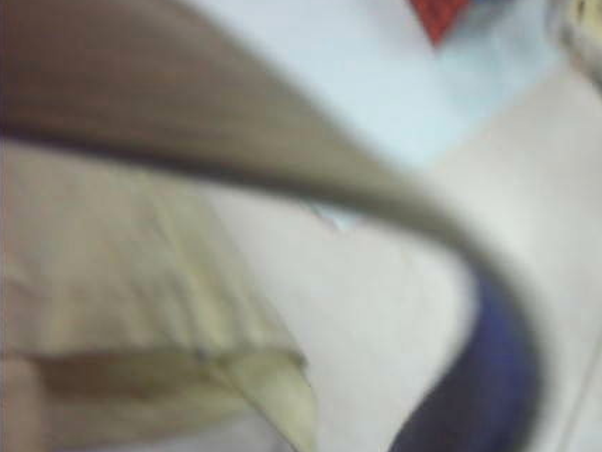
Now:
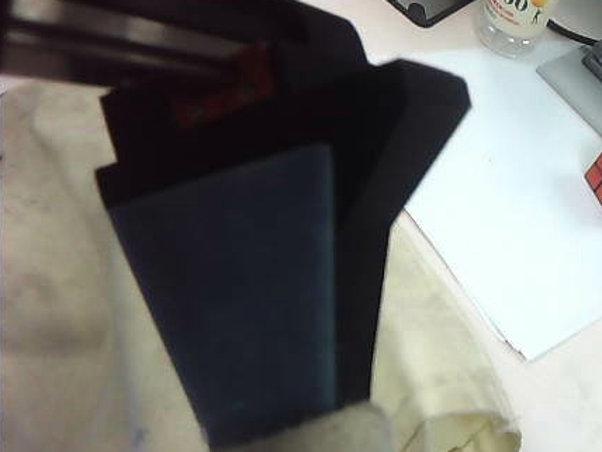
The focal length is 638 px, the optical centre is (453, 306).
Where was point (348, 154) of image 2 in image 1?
moved
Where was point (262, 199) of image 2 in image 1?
moved
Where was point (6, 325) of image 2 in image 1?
out of view
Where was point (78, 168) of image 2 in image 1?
out of view
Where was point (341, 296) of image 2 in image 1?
moved
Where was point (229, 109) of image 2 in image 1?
moved
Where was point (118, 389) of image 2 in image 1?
out of view
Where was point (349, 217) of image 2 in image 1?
moved
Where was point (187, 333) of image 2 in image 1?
moved
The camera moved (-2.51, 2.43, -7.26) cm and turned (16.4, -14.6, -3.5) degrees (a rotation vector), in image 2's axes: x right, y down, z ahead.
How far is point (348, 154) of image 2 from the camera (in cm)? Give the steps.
Same point in image 1: it moved, so can't triangulate
Estimated depth ≈ 8.6 cm
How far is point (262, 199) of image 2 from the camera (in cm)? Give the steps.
Same point in image 1: it moved, so can't triangulate
Estimated depth ≈ 9.2 cm
